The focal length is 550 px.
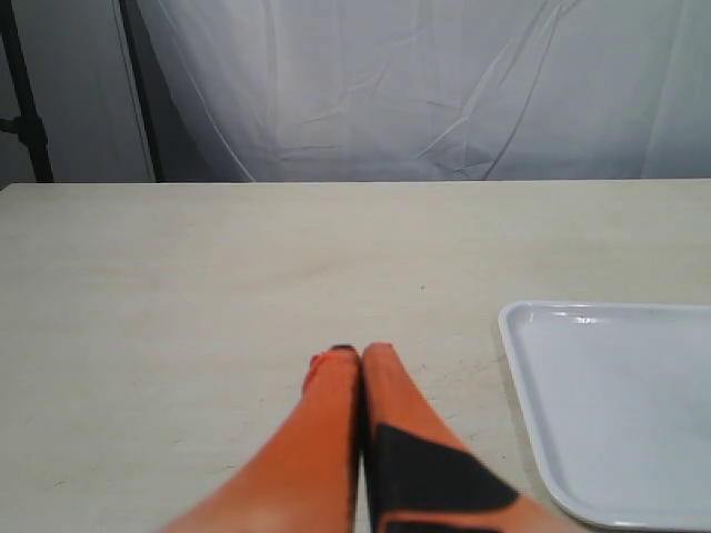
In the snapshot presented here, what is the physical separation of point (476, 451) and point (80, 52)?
91.5 centimetres

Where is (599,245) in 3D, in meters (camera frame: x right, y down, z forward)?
(0.247, 0.004, 0.556)

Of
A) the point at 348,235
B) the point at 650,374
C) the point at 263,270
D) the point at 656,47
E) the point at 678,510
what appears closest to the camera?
the point at 678,510

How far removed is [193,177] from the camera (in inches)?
39.31

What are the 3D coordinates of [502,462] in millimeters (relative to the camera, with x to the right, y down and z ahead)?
(89, 133, 332)

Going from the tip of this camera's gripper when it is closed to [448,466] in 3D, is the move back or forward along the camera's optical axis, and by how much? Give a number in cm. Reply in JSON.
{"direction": "back", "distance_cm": 4.7}

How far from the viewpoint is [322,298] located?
0.48 metres

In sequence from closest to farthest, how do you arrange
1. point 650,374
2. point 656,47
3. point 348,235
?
point 650,374, point 348,235, point 656,47

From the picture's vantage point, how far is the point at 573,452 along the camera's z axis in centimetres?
33.8

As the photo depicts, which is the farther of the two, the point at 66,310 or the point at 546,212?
the point at 546,212

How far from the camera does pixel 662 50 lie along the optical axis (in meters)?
0.68

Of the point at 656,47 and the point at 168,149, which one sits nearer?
the point at 656,47

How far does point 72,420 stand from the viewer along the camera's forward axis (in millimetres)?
366

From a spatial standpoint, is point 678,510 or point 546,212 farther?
point 546,212

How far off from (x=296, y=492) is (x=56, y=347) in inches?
17.07

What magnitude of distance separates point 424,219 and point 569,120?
0.27 meters

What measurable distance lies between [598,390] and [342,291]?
0.22 meters

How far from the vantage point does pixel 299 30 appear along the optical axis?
66.7 centimetres

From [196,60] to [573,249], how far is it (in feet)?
1.69

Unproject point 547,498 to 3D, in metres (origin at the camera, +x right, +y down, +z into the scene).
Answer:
(0.109, 0.144, 0.311)

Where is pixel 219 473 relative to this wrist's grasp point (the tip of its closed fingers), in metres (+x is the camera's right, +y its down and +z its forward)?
(-0.082, 0.106, 0.208)

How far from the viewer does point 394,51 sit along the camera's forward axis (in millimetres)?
681

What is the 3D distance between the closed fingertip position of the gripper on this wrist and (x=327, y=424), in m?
0.04

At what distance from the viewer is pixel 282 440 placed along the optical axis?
0.08 metres

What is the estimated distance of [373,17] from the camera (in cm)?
66.0

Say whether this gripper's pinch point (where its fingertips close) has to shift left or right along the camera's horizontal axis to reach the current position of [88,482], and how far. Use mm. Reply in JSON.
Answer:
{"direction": "left", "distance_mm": 158}

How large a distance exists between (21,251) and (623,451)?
22.24 inches
